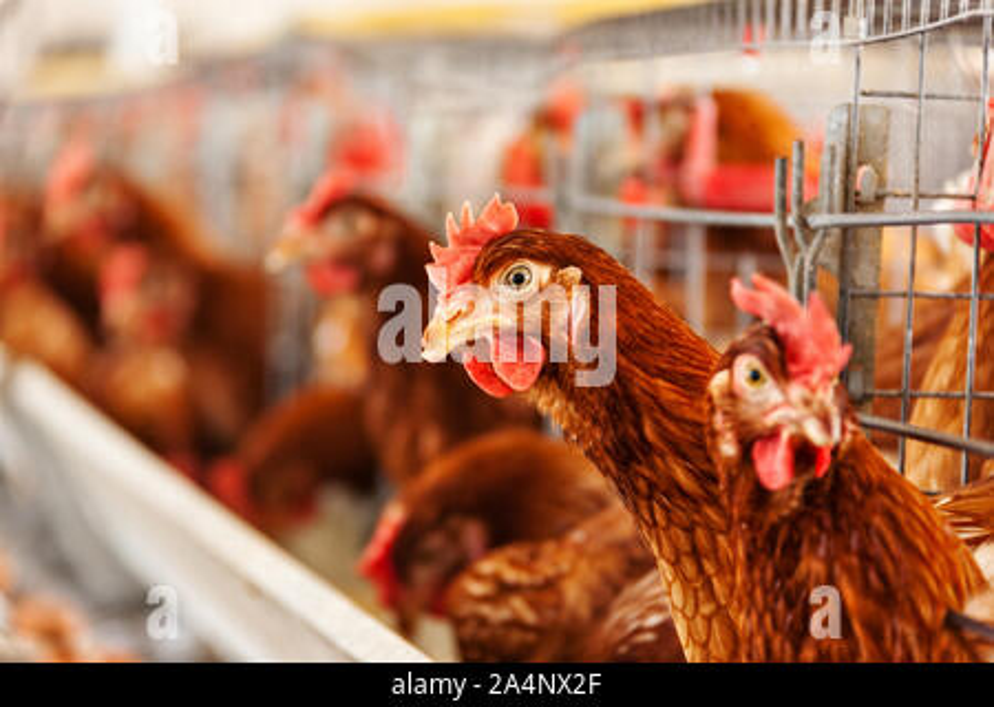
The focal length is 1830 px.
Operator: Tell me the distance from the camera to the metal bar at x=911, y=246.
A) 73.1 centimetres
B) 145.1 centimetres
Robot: A
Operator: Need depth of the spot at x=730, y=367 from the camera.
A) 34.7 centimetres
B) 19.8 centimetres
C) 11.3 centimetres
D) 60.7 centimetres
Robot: D
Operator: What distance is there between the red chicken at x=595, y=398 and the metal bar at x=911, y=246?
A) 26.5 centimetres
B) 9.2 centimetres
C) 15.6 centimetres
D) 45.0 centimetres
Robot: C
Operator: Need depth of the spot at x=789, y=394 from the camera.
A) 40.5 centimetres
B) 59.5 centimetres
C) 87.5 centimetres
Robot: B
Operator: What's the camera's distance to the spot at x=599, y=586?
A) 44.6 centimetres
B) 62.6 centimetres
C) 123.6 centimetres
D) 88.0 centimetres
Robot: D
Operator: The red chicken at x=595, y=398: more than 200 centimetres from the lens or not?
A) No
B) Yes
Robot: A
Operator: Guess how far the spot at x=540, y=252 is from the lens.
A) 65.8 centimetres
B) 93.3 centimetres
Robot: A
